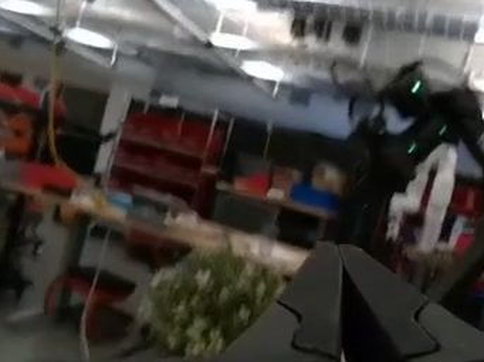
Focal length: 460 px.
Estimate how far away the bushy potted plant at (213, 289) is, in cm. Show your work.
Physical span ≈ 14.0 cm
Endpoints: (157, 342), (246, 260)
Span in the image = sqrt((246 - 157)^2 + (342 - 260)^2) = 121 px
Distance from the camera = focal length * physical span / span in the image = 460 * 14.0 / 121 = 53.2 cm
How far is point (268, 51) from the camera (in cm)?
476.8
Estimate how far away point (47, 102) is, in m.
3.148
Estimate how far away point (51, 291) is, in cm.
317.4
